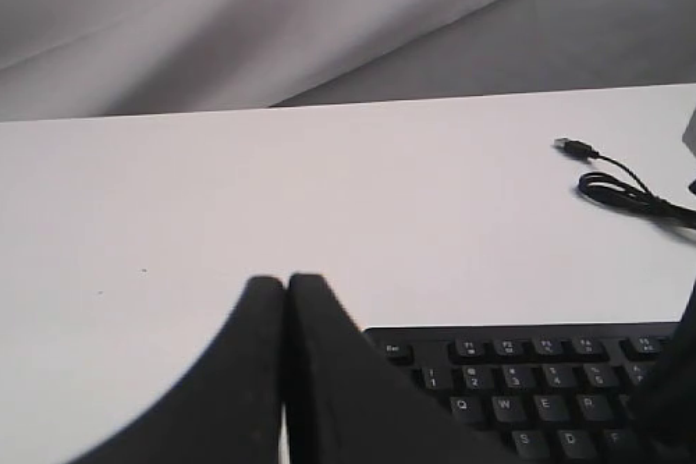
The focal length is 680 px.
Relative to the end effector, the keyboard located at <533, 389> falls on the right.
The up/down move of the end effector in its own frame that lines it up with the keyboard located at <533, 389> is 14 cm down.
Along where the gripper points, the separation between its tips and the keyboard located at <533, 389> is 17 cm.
